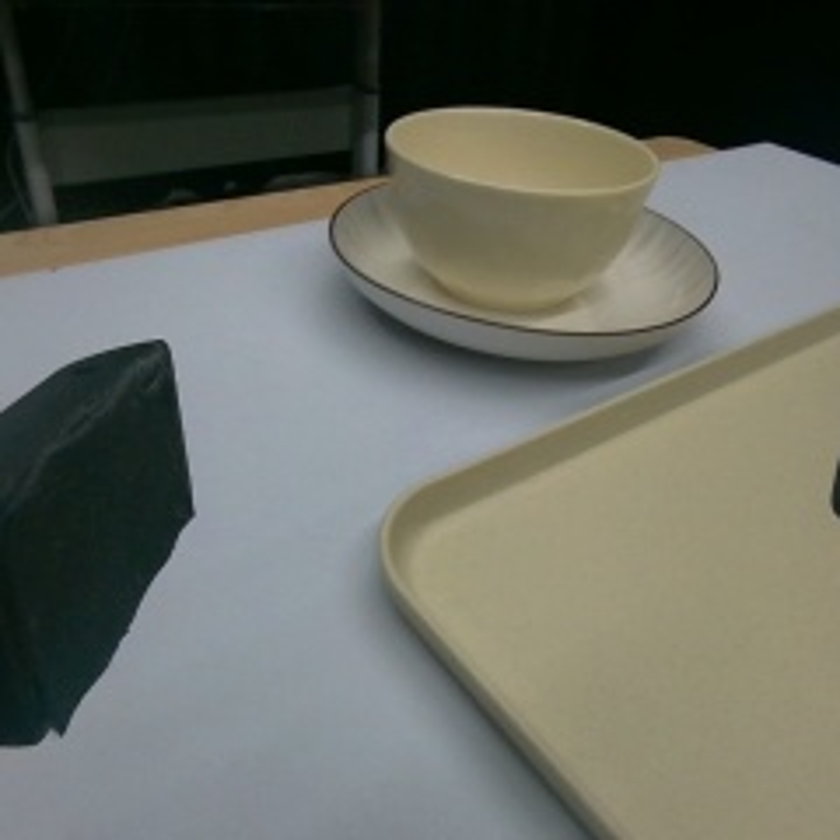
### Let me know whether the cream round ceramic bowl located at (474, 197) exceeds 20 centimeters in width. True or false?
false

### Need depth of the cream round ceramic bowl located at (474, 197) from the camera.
Roughly 29.3 centimeters from the viewpoint.

